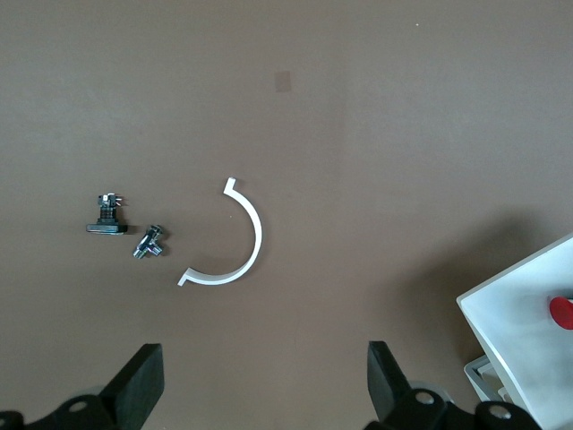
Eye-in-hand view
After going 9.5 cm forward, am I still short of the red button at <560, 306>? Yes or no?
yes
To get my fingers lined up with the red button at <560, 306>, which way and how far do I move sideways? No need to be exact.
right 33 cm
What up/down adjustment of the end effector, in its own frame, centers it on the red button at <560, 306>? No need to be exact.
down 6 cm
